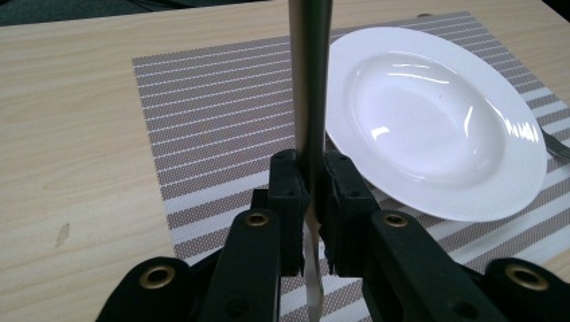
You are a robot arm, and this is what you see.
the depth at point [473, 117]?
11.3 inches
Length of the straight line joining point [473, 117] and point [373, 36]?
5.0 inches
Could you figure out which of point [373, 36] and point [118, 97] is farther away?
point [373, 36]
